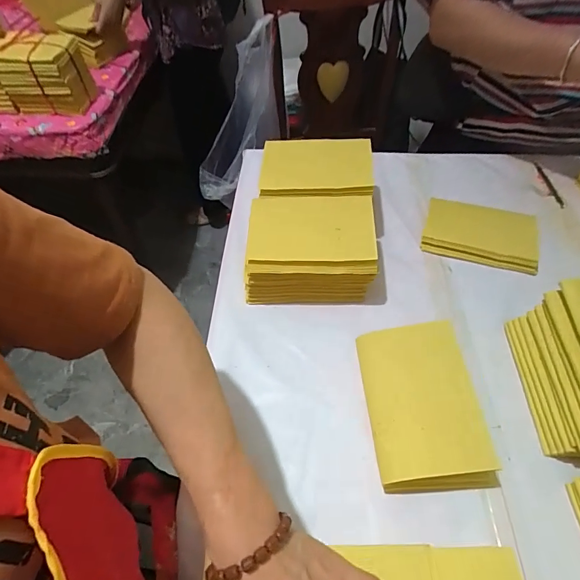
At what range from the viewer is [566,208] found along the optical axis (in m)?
0.67

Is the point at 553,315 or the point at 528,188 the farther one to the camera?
the point at 528,188

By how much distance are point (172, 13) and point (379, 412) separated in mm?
1334

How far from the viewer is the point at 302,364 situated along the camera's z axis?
0.51 meters

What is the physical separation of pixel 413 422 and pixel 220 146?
119.5 centimetres

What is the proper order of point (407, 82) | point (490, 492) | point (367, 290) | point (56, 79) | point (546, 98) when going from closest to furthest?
point (490, 492), point (367, 290), point (546, 98), point (407, 82), point (56, 79)

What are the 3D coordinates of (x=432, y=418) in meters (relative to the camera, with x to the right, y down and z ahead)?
(0.138, 0.124, 0.393)

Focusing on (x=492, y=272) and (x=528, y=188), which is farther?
(x=528, y=188)

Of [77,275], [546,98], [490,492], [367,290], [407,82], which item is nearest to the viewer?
[77,275]

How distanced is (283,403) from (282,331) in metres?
0.10

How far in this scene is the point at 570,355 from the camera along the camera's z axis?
414 millimetres

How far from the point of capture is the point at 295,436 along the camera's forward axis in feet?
1.49

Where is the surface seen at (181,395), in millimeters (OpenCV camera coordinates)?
(-81, 79, 303)

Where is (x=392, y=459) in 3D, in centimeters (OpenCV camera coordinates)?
(9.8, 16.3, 39.0)

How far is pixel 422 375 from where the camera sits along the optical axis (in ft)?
1.37

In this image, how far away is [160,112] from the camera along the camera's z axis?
5.143 ft

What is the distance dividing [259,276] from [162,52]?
1.12 m

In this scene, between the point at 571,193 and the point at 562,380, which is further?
the point at 571,193

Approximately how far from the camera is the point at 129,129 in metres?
1.67

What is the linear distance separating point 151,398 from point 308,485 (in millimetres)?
216

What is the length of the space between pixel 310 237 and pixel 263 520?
338 mm

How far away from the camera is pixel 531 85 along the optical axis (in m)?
0.65

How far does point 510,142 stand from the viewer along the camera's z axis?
78.2cm
